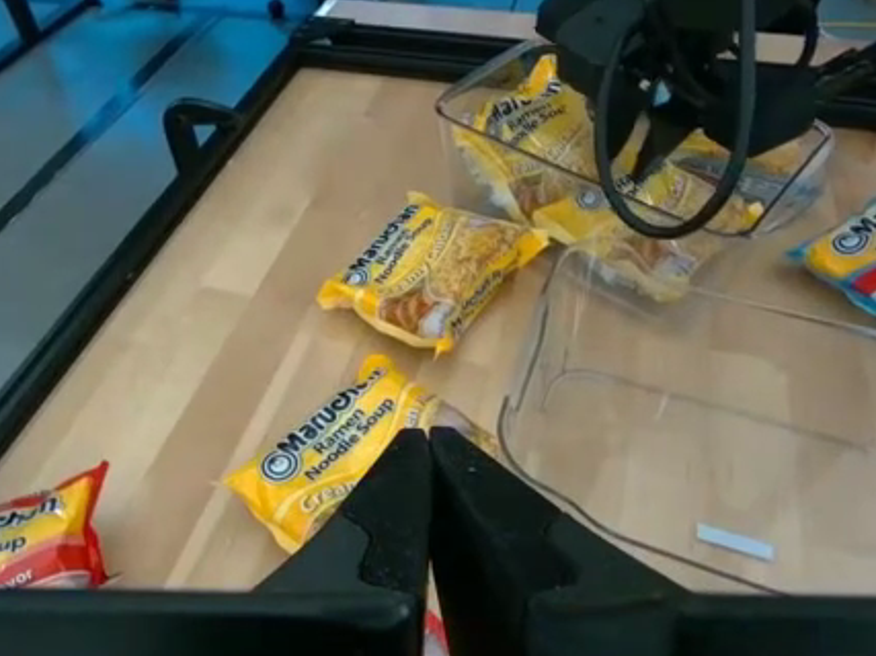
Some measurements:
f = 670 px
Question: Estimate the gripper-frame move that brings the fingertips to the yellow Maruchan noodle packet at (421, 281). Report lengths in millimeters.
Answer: 30 millimeters right / 65 millimeters down / 349 millimeters forward.

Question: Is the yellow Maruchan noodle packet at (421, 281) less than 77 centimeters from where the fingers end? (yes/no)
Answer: Yes.

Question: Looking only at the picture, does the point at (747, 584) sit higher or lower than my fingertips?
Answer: Lower.

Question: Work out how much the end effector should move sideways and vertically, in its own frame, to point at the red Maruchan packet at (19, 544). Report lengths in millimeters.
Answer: 187 millimeters left / 161 millimeters down.

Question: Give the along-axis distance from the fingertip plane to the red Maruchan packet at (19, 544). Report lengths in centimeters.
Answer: 18.6 centimeters.

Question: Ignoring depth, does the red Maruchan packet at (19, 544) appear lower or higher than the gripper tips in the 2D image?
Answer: Lower.

